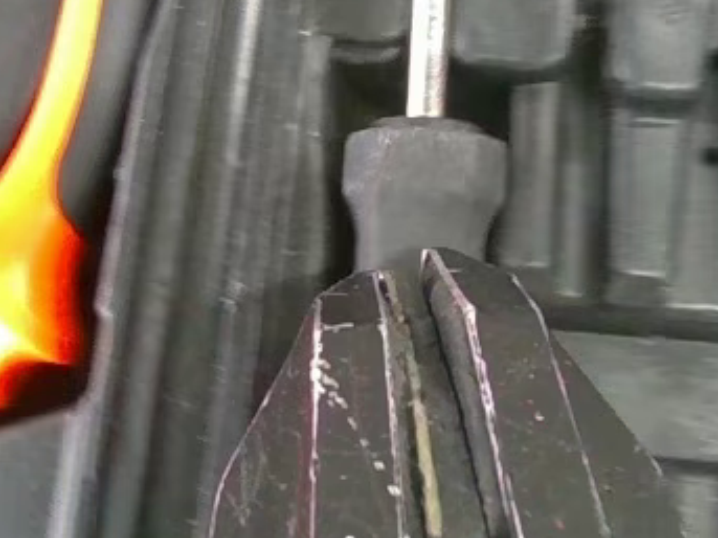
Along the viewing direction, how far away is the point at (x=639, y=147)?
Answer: 11.3 centimetres
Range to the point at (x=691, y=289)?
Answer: 11.1 centimetres
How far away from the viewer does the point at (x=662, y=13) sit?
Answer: 11.5 centimetres
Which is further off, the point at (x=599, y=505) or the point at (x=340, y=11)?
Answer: the point at (x=340, y=11)
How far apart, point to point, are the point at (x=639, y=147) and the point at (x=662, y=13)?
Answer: 2.0 centimetres
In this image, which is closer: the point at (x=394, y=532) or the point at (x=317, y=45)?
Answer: the point at (x=394, y=532)
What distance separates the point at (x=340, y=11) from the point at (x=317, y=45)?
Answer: 0.6 centimetres
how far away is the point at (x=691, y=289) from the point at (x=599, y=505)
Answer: 5.7 centimetres
